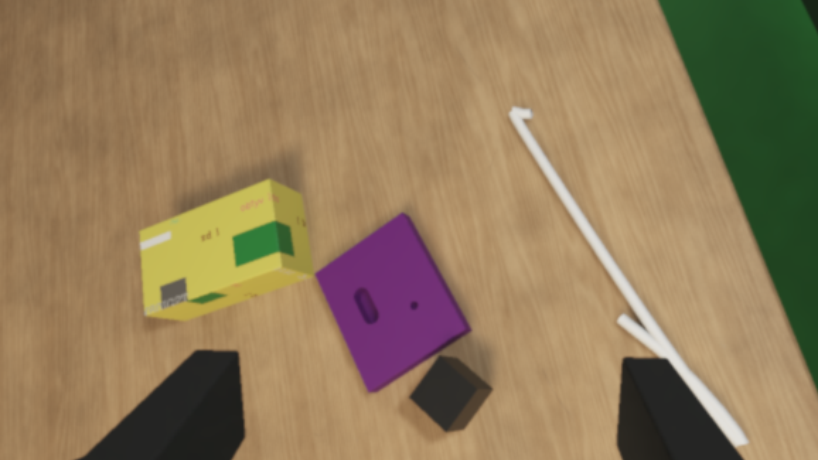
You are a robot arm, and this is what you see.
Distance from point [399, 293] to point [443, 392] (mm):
75 millimeters
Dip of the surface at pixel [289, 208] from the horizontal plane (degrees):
90°
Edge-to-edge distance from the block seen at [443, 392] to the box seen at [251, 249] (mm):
121 millimeters
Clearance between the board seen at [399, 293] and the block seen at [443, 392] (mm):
9 millimeters
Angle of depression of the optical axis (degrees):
62°
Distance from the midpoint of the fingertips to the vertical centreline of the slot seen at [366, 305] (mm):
166 millimeters
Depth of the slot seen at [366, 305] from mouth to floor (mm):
9 millimeters
